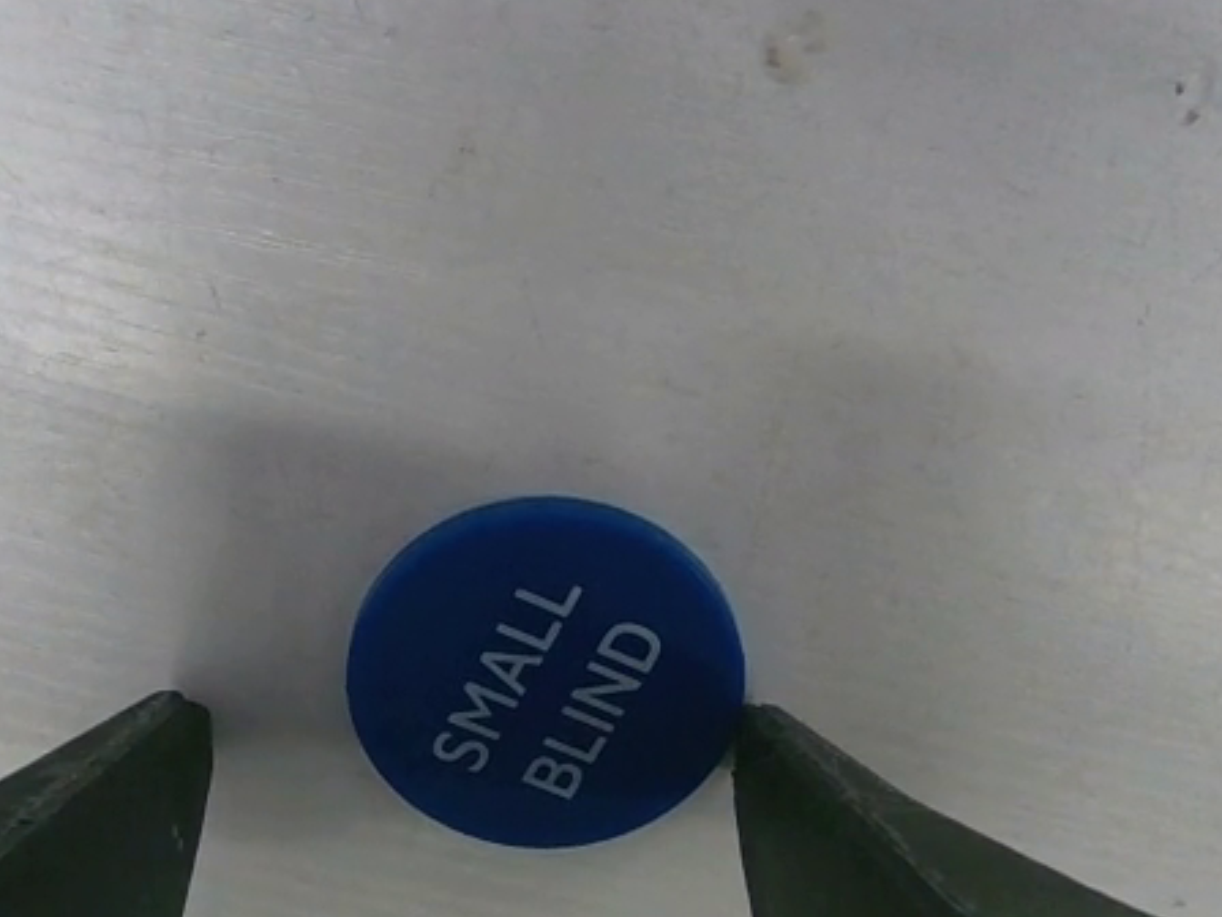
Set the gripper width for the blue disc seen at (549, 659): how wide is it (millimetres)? approx. 49 millimetres
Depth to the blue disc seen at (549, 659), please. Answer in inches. approx. 5.7 inches
